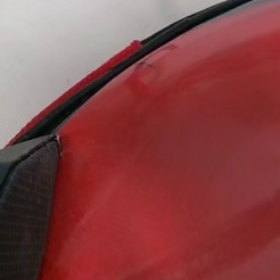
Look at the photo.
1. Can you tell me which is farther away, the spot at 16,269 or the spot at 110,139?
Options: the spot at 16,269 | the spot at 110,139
the spot at 110,139
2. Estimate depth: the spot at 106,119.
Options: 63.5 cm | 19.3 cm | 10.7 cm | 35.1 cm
10.7 cm
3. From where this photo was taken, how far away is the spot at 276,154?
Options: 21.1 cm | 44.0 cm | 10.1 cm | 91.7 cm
10.1 cm
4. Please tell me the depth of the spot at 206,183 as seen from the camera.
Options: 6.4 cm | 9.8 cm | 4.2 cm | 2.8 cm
9.8 cm
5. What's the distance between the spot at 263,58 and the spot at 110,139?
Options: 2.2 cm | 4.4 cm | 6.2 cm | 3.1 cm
4.4 cm
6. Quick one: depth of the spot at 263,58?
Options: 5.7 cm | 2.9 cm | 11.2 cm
11.2 cm
